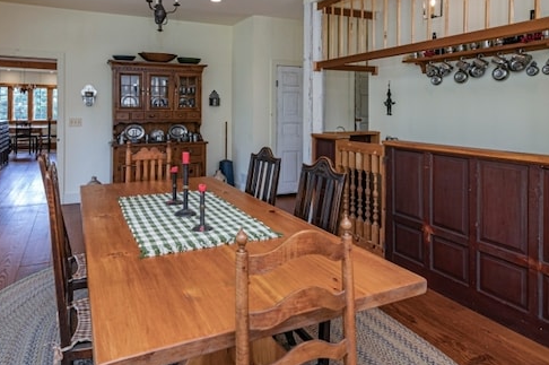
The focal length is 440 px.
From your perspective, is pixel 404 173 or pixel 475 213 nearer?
pixel 475 213

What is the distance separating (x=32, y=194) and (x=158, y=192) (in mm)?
5111

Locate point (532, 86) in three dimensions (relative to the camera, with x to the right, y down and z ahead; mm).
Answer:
(2443, -907, 4328)

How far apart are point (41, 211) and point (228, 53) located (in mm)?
3814

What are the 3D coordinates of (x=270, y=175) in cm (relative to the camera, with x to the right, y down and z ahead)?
(-3, -5, 304)

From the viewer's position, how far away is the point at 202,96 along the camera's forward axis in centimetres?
722

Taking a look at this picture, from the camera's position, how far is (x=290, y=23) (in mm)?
6984

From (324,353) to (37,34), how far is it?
21.4 ft

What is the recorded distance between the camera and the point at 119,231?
81.5 inches

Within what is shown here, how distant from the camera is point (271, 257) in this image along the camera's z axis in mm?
1092

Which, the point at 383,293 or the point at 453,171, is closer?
the point at 383,293

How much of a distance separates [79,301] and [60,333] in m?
0.38

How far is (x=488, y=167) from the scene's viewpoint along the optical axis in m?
2.90

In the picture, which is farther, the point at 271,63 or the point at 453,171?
the point at 271,63

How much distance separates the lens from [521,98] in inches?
174

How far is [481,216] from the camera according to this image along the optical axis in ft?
9.68

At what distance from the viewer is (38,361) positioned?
2271 millimetres

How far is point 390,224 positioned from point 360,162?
0.65 meters

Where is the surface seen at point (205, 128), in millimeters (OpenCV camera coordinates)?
(-1151, -893, 7266)

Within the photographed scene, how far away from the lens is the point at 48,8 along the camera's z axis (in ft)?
20.0

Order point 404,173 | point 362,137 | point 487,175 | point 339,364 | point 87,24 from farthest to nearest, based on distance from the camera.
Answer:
1. point 87,24
2. point 362,137
3. point 404,173
4. point 487,175
5. point 339,364

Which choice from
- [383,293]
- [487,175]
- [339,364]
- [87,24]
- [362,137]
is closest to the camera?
[383,293]

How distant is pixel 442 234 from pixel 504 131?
1969mm
